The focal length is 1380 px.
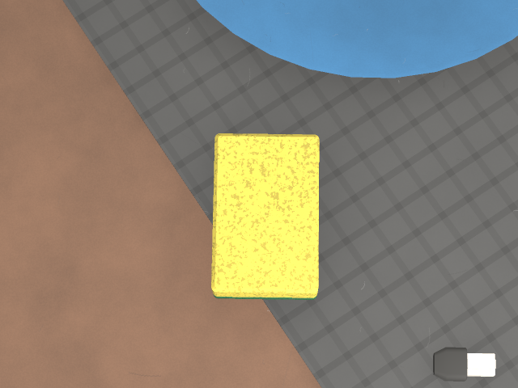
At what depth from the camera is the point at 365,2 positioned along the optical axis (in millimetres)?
786

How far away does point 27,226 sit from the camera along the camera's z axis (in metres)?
0.767

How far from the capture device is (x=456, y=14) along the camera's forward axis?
0.778m

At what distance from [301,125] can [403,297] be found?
4.41 inches

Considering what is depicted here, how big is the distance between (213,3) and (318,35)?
2.42 inches

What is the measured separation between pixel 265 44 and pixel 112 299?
0.164 metres

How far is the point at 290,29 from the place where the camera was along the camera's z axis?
77.3cm

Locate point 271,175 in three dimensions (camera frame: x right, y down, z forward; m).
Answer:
(0.007, -0.010, 0.744)

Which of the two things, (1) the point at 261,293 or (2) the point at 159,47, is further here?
(2) the point at 159,47

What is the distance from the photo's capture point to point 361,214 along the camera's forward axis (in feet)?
2.508

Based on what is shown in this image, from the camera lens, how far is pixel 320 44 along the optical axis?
0.770m

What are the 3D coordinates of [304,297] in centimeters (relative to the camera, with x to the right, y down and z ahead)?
(2.5, 5.6, 74.9)

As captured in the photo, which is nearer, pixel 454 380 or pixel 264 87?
pixel 454 380

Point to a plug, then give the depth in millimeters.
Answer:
[462, 364], 734 millimeters

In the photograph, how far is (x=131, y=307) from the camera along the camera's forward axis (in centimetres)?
75.6

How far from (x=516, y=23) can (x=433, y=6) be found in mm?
48

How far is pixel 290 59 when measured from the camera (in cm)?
76.4
